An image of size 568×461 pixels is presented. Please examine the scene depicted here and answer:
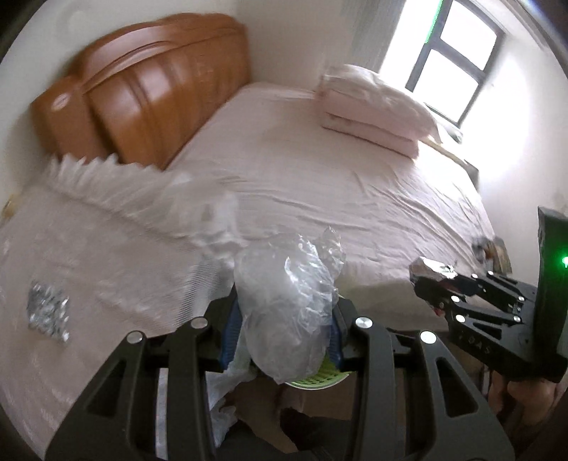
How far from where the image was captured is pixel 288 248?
11.3 cm

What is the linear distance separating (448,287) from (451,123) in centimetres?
277.1

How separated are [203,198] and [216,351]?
25.1 cm

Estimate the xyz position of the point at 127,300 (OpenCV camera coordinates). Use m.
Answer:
(-0.177, 0.081, 0.201)

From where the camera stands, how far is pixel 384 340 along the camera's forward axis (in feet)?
0.218

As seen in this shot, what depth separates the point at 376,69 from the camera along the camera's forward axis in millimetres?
1461

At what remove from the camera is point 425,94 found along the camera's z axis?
1696 mm

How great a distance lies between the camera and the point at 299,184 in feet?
2.653

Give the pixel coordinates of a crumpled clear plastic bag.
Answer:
(288, 305)

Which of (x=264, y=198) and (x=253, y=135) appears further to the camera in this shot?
(x=253, y=135)

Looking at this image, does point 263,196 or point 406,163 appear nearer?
point 263,196

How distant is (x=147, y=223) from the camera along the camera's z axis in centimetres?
25.7

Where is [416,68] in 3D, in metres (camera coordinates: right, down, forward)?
(1.401, -1.667, 1.419)

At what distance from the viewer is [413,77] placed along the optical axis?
59.71 inches

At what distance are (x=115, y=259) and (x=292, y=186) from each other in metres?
0.660

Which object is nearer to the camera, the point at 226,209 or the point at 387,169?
the point at 226,209

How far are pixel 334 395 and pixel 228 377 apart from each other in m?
0.698

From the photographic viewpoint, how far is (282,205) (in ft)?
2.414
